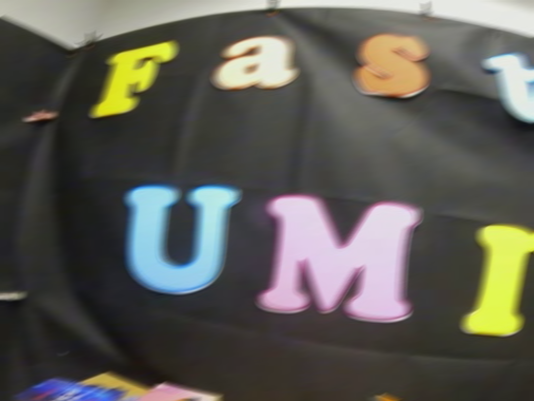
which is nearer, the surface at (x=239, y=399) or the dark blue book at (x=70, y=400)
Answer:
dark blue book at (x=70, y=400)
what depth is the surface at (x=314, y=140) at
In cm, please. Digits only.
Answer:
82.3
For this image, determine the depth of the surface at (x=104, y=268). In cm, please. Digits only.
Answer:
94.0
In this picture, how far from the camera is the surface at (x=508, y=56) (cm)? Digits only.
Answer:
73.0
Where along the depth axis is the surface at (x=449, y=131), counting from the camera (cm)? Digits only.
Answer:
74.1
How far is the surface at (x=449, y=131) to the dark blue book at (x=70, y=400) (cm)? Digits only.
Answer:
113.2
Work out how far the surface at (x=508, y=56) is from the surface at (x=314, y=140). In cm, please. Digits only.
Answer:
65.7
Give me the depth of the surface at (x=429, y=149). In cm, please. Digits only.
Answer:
74.6
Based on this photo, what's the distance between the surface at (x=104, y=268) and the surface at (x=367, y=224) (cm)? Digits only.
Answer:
75.9
